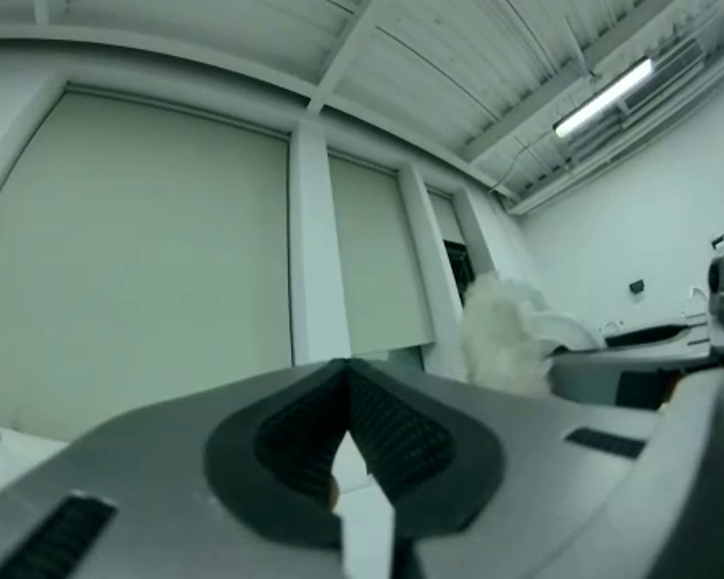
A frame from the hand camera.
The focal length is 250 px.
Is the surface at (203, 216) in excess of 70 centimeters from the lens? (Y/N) Y
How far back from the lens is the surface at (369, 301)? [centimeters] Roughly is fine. 151
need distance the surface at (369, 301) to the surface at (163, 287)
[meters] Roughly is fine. 1.08
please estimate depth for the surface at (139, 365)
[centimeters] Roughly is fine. 76
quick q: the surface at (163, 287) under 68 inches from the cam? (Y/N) Y
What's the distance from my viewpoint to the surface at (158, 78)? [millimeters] 814
